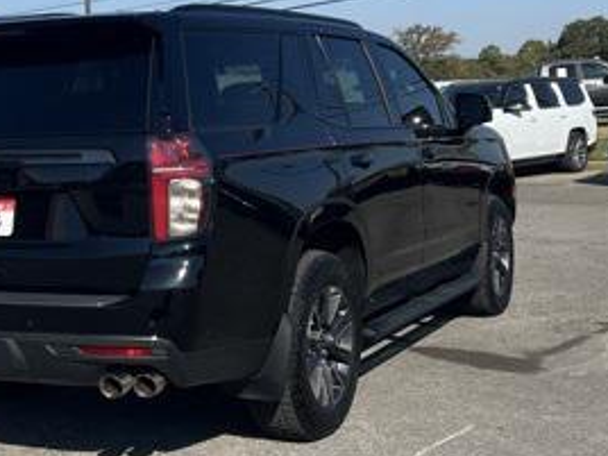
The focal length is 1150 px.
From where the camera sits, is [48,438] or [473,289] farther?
[473,289]

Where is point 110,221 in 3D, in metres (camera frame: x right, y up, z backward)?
(-0.73, 0.02, -4.30)

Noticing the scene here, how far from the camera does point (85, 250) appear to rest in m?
4.30

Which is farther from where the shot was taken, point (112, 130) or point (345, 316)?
point (345, 316)

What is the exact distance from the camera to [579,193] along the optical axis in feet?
57.5

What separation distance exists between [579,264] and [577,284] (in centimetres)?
111

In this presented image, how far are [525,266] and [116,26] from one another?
6.49 metres

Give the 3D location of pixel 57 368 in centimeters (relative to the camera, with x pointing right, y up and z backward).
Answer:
(-93, -54, -434)

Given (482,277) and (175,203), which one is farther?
(482,277)

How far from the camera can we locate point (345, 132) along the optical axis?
558 cm

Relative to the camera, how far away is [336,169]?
5.32 m

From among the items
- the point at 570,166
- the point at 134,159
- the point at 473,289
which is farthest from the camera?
the point at 570,166

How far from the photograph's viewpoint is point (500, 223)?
316 inches

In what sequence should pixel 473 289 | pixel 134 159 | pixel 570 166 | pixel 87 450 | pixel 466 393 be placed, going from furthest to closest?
1. pixel 570 166
2. pixel 473 289
3. pixel 466 393
4. pixel 87 450
5. pixel 134 159

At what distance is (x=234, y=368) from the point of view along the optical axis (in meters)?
4.57

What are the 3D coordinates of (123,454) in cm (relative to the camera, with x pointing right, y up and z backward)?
(-78, -98, -500)

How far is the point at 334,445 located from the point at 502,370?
170cm

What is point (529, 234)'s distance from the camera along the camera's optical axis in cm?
1262

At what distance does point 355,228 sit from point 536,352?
2025 mm

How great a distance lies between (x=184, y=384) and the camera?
438 centimetres

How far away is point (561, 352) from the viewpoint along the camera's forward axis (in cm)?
698

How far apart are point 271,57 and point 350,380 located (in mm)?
1524

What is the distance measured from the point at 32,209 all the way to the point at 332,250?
1.50 m
